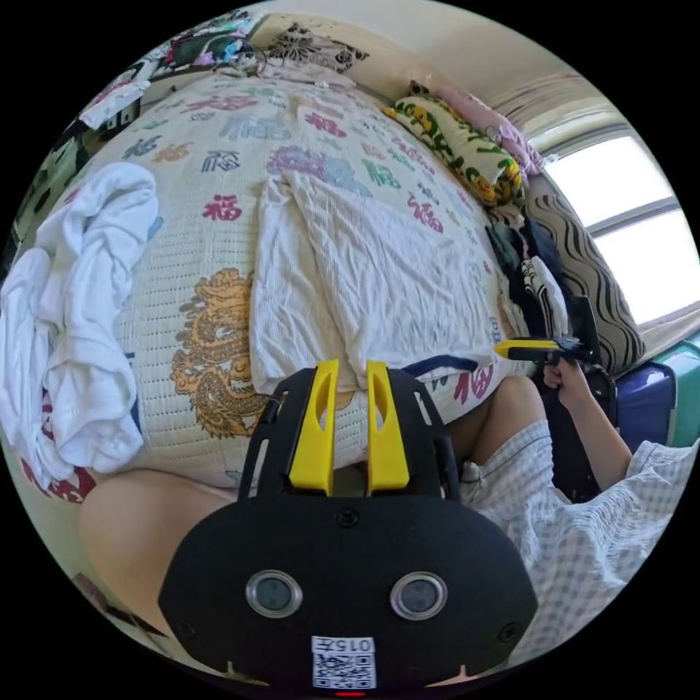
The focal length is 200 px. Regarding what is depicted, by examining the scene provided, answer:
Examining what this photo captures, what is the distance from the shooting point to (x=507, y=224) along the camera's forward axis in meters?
1.121

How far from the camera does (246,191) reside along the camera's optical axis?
0.888ft

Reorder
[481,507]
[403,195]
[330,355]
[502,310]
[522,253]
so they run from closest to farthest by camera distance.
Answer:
[330,355] < [481,507] < [403,195] < [502,310] < [522,253]

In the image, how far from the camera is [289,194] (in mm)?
316

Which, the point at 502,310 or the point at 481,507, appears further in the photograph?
the point at 502,310

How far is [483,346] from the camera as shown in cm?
55.9

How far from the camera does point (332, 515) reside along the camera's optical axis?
0.046m

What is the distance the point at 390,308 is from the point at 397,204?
1.209 ft

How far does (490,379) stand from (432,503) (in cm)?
68.3

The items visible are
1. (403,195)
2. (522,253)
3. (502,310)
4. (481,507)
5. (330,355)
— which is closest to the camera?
(330,355)

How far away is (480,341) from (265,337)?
0.585 meters

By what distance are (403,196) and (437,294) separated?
0.357m

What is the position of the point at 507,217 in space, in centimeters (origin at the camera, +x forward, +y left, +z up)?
(111.6, -123.0, 111.2)

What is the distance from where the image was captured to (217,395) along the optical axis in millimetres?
215

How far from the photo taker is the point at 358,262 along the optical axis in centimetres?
36.5

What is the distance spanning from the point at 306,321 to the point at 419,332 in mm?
235

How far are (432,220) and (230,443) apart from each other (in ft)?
2.575

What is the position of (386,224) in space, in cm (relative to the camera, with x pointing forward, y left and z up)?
(43.4, -8.0, 32.4)

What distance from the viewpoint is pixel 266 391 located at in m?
0.245

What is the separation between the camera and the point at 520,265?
2.426 ft

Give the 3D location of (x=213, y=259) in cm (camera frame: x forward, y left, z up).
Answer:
(23.4, 20.4, 14.1)

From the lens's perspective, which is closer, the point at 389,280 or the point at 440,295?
the point at 389,280

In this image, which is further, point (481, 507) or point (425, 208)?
point (425, 208)
